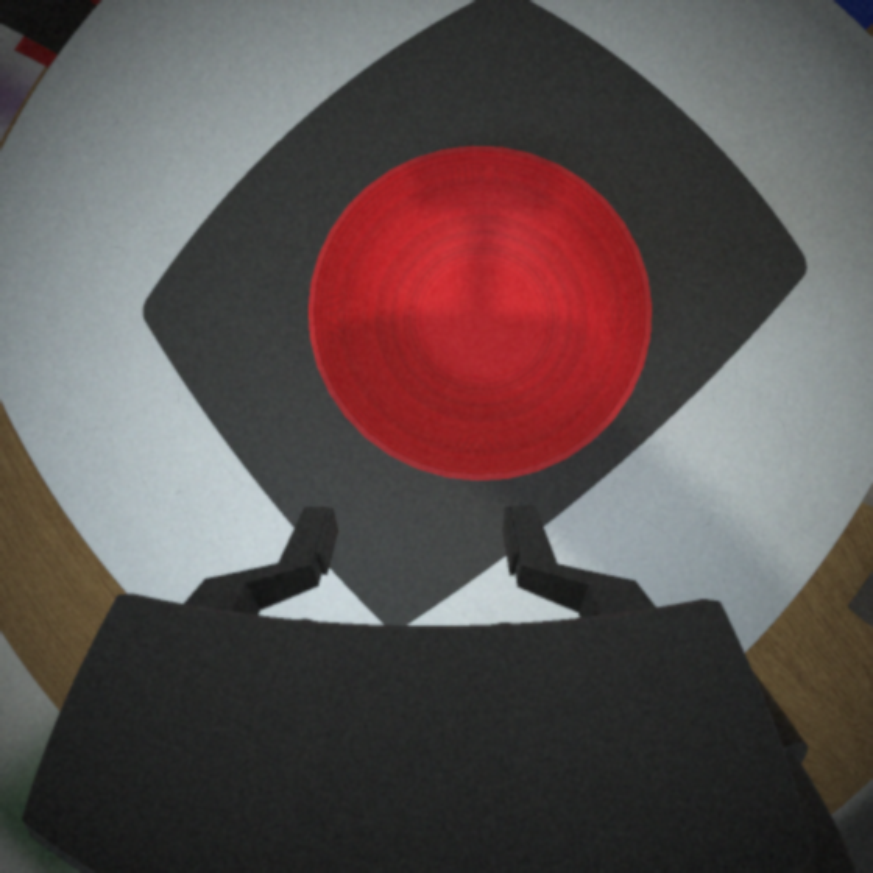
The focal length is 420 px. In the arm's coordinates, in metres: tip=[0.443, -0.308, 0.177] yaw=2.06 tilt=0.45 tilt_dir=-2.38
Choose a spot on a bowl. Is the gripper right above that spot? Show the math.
Bowl: pixel (479, 312)
Where the gripper would land: (457, 449)
Error right in the image ≈ 0.011 m
Error up in the image ≈ 0.081 m
Image right, in the arm's axes = (cos(yaw), sin(yaw)) = (cos(2.06), sin(2.06)) = (-0.470, 0.883)
Image up, in the arm's axes = (-sin(yaw), cos(yaw)) = (-0.883, -0.470)
Move = error right × image right + error up × image up = 0.011 × (-0.470, 0.883) + 0.081 × (-0.883, -0.470) = (-0.077, -0.028) m
Goal = tip + move = (0.443, -0.308) + (-0.077, -0.028) = (0.366, -0.336) m
Distance to move = √((-0.077)² + (-0.028)²) = 0.082 m
Lined up (within 0.02 m)? 0.082 ≥ 0.02, so no
